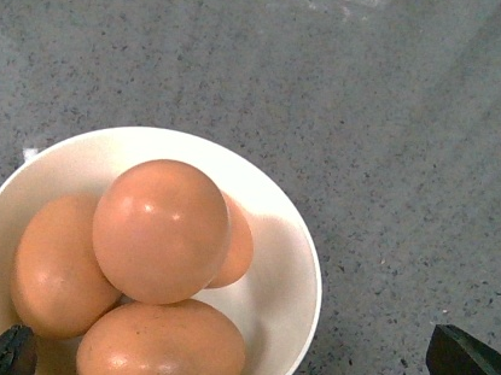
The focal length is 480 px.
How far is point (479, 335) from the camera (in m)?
0.221
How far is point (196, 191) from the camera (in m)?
0.132
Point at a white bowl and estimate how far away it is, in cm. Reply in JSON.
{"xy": [273, 304], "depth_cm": 18.2}
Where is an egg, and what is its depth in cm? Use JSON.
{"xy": [155, 363], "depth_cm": 14.2}
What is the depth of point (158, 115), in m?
0.268
